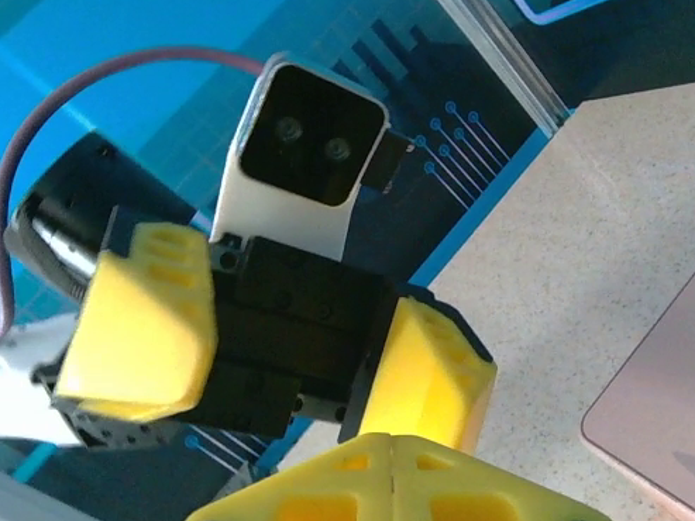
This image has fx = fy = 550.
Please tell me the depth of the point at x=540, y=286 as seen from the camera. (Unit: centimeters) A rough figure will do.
60 centimeters.
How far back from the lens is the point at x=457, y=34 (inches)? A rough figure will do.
33 inches.
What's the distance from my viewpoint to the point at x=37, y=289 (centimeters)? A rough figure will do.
67 centimeters.
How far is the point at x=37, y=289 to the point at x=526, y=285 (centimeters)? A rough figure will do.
57 centimeters.
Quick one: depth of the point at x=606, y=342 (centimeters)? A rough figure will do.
47 centimeters.
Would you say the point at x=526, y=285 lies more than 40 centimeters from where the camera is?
Yep.
